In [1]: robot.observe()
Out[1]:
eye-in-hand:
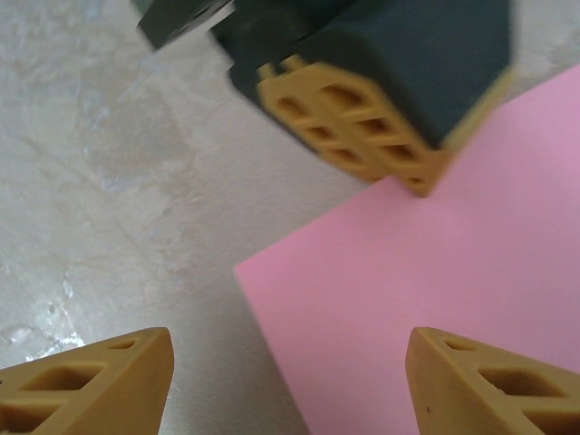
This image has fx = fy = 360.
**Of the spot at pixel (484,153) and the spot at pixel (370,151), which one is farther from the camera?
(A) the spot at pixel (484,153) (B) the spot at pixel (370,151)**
(A)

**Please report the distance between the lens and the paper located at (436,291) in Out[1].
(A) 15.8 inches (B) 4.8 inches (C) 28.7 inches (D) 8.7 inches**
(B)

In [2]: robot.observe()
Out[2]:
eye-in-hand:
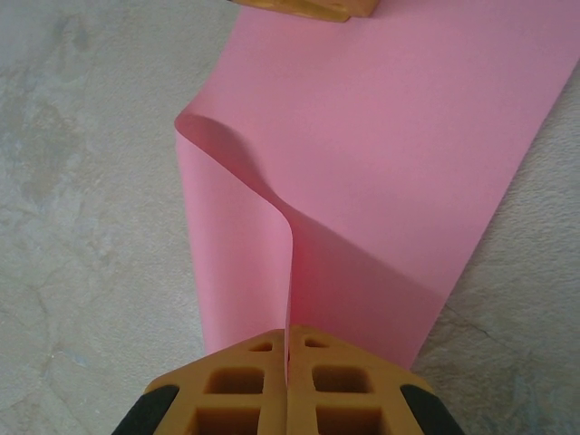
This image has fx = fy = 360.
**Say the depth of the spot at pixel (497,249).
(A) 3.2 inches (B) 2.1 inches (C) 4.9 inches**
(A)

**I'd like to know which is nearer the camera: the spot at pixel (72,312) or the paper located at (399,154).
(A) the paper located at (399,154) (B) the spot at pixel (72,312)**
(A)

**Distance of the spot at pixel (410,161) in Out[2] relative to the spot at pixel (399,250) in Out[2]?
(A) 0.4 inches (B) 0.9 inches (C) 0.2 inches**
(B)

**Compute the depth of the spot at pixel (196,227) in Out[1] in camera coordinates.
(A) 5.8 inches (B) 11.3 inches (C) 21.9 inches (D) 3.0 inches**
(A)

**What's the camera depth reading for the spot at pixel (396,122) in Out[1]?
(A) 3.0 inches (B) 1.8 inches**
(A)

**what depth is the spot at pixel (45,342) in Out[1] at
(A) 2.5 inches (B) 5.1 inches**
(B)

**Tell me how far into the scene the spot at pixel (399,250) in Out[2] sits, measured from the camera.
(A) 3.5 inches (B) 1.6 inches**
(A)

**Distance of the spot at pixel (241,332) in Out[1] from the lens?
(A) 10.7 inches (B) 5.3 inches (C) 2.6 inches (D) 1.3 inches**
(B)

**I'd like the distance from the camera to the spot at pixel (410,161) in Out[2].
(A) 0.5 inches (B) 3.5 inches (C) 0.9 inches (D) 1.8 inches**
(B)

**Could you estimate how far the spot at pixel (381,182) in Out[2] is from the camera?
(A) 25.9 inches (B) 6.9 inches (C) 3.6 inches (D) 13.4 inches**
(C)

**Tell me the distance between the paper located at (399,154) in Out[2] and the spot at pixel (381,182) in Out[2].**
0.3 inches

